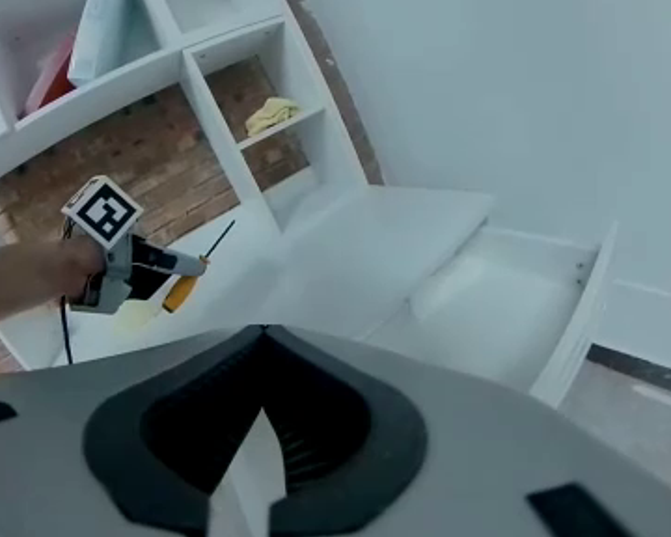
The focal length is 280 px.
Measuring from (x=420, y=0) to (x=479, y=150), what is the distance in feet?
1.434

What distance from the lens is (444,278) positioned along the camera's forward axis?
54.9 centimetres

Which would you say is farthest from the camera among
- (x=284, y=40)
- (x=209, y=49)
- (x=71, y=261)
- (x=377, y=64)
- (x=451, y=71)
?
(x=377, y=64)

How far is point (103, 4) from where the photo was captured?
0.273 meters

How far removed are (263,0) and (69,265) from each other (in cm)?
73.7

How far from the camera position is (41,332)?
51.4 cm

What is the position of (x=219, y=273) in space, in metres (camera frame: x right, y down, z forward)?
(-0.273, 0.019, 0.639)

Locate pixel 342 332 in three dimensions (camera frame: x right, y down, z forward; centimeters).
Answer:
(1.0, 8.5, 38.7)

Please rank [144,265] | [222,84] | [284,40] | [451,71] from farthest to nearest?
1. [222,84]
2. [451,71]
3. [284,40]
4. [144,265]

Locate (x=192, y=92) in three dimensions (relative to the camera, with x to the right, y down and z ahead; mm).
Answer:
(-335, -416, 525)

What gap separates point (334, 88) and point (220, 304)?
2.937ft

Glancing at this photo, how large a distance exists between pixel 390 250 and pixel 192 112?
0.711m

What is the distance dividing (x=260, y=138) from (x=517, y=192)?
0.712 metres

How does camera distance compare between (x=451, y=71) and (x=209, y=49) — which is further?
(x=451, y=71)

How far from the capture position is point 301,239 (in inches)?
25.30

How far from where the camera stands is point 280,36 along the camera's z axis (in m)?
0.544

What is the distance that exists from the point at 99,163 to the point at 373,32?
0.952 metres

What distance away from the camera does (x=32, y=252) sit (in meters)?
0.198

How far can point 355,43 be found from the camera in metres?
0.773

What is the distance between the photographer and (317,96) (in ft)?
2.024

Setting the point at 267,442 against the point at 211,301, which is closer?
the point at 267,442

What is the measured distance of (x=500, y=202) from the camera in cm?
80.3

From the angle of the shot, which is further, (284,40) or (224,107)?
(224,107)
